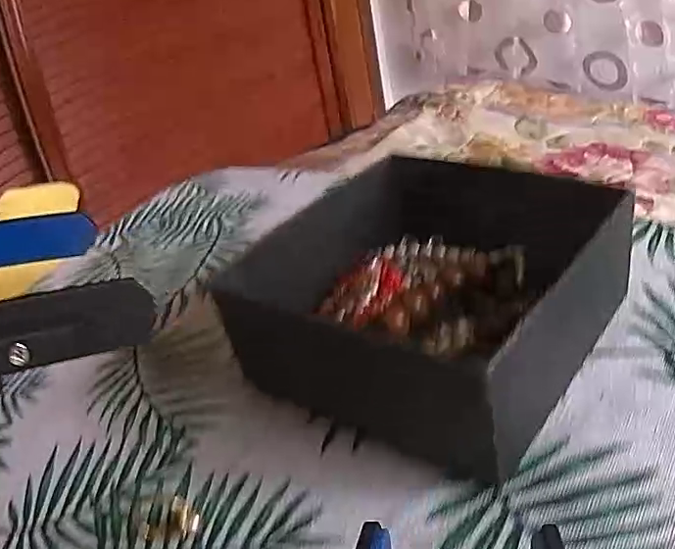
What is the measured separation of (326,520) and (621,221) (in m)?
0.156

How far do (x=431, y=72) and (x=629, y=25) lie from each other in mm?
789

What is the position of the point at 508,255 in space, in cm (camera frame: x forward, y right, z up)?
(27.5, 7.9, 1.0)

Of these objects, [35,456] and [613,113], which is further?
[613,113]

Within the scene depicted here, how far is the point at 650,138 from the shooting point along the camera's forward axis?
3.666 feet

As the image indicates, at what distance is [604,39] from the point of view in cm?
178.4

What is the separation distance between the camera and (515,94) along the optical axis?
1363 mm

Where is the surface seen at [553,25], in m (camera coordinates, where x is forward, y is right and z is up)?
(1.874, 0.687, 0.890)

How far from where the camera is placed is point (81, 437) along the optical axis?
0.867ft

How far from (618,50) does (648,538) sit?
2006mm

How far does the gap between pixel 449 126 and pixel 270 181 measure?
85.8 centimetres

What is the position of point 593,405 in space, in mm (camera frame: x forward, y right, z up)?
(203, 93, -47)

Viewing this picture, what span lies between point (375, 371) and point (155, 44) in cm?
101.0

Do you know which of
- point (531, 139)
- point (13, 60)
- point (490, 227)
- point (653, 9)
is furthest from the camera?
point (653, 9)

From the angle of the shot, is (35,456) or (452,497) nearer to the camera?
(452,497)

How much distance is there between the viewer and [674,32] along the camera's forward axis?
162.1 cm

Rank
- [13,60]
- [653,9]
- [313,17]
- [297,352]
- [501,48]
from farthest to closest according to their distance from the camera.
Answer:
1. [501,48]
2. [653,9]
3. [313,17]
4. [13,60]
5. [297,352]

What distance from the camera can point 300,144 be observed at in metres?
1.371

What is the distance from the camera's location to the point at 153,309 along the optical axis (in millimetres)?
153

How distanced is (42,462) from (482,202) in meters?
0.243

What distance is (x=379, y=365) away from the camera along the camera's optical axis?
0.606 feet

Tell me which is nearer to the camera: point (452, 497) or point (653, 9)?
point (452, 497)

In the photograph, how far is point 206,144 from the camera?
1160 millimetres
